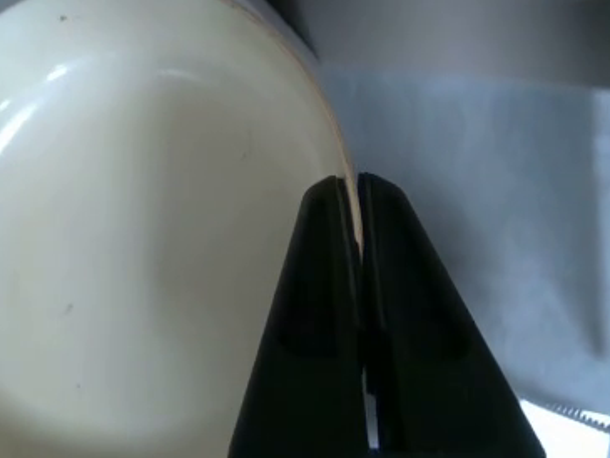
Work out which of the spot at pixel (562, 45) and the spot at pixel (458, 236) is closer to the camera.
spot at pixel (562, 45)
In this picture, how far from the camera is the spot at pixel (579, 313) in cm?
79.3
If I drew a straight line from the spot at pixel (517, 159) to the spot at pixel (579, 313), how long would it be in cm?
24.2
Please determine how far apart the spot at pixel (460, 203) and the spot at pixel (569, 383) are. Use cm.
30.6
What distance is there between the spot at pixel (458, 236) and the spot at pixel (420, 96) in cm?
22.9
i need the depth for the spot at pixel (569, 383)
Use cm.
79.9
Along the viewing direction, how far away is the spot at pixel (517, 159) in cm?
81.5
